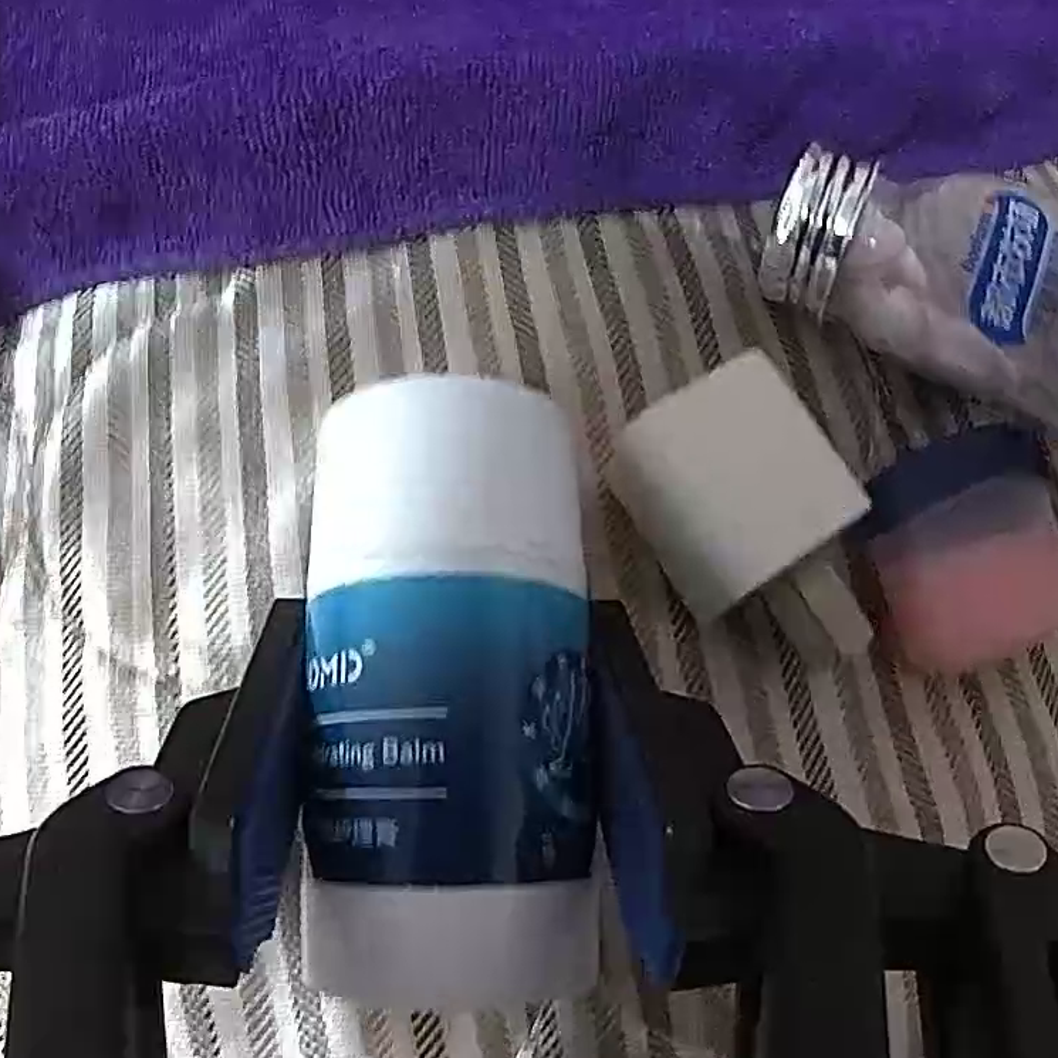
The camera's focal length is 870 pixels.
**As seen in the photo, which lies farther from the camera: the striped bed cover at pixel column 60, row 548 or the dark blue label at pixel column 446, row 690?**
striped bed cover

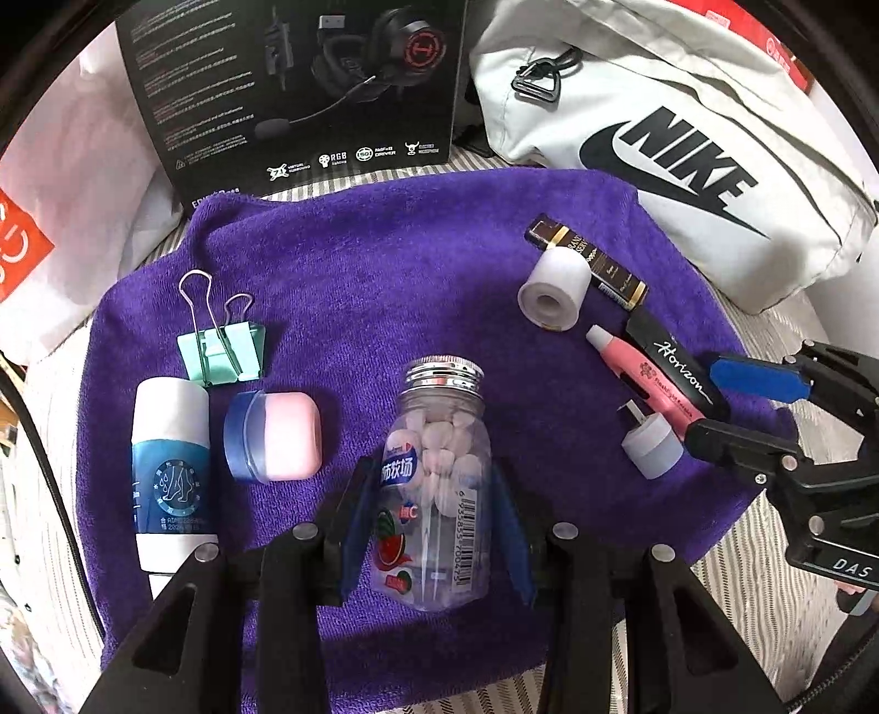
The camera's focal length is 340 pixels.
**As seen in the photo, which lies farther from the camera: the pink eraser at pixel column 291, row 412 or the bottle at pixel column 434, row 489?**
pink eraser

